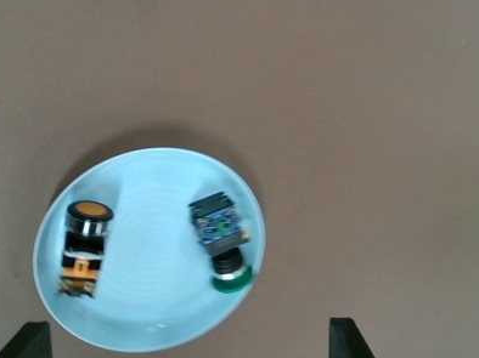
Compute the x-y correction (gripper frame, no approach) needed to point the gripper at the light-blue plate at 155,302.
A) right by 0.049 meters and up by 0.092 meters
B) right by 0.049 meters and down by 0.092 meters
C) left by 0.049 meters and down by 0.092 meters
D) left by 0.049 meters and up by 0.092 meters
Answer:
C)
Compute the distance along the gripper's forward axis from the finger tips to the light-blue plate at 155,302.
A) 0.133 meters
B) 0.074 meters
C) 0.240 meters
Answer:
C)
